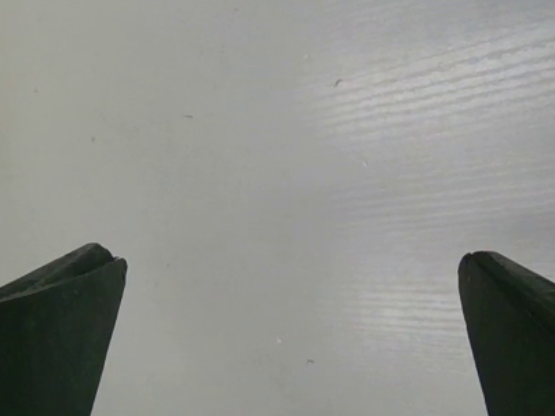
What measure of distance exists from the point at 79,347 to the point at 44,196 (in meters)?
0.37

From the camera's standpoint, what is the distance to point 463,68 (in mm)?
285

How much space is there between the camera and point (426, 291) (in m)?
0.31

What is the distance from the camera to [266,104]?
1.140ft

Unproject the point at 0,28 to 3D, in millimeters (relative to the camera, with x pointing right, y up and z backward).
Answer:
(-217, 142, -467)

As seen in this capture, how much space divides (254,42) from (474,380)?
223 mm

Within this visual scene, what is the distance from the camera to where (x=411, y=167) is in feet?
1.01

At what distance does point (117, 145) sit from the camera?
417 mm

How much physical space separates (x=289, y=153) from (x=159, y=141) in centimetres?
10.1

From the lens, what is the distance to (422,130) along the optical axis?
0.30 metres

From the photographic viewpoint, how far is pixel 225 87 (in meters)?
0.36

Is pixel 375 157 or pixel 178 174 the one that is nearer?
pixel 375 157

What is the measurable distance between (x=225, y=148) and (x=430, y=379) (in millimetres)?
179

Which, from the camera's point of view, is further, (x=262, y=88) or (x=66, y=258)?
(x=262, y=88)

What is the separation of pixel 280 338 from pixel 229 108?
14.4 centimetres

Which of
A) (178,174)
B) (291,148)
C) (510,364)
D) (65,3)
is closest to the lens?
(510,364)

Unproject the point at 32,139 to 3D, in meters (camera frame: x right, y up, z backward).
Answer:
(-0.190, 0.053, -0.465)

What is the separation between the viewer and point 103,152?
0.42 meters

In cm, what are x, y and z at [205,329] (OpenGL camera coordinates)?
(-4.7, -8.0, -39.9)

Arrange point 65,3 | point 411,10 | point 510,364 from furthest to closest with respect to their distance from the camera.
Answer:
point 65,3 → point 411,10 → point 510,364

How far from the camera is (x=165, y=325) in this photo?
418mm

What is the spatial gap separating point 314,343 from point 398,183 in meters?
0.11

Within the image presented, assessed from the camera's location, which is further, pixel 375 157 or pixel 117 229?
pixel 117 229
